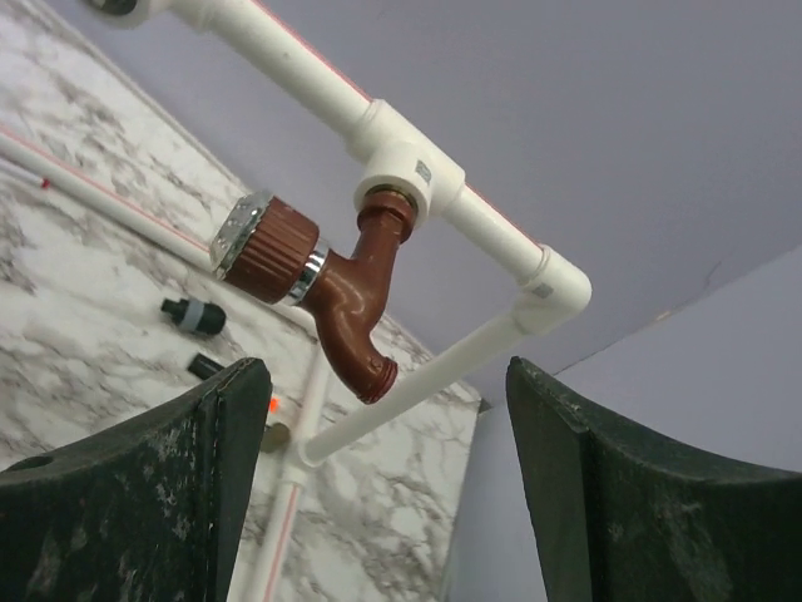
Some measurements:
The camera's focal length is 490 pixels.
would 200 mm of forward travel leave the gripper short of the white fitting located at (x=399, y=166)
No.
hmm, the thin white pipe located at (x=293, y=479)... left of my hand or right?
left
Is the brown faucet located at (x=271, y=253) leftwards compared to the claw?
Yes.
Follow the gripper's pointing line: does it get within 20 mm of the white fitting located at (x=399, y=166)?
Yes.
